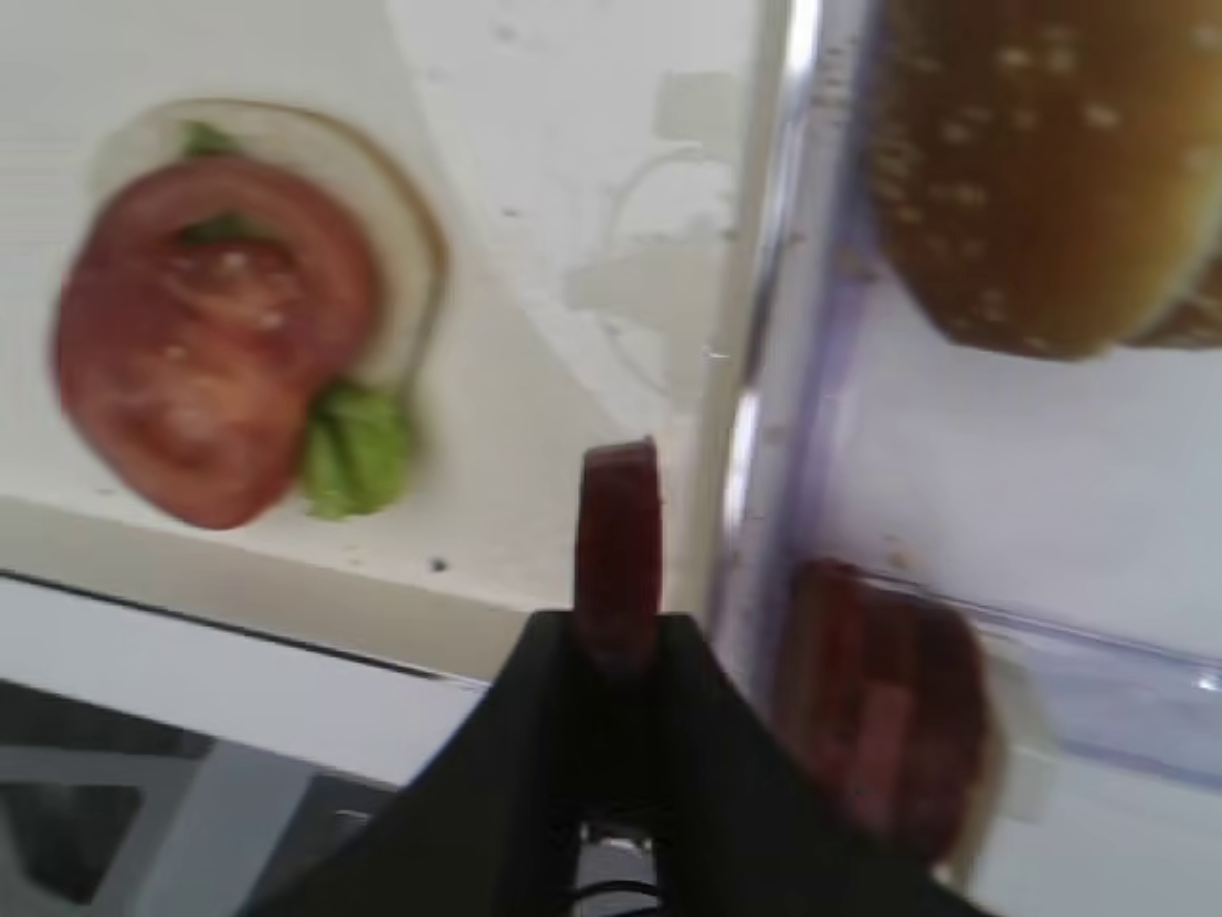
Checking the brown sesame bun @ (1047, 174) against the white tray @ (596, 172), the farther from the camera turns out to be the white tray.
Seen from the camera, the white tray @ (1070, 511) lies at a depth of 8.7 inches.
